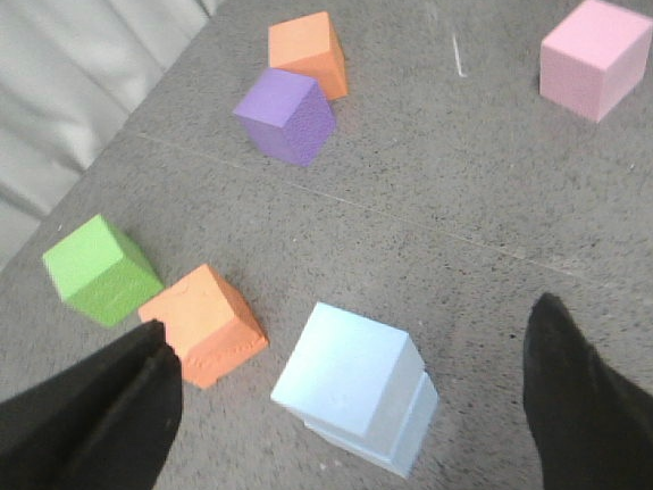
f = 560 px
Planning a pinch grasp: is the purple cube at (x=286, y=116) narrower than the 2 in finger gap?
no
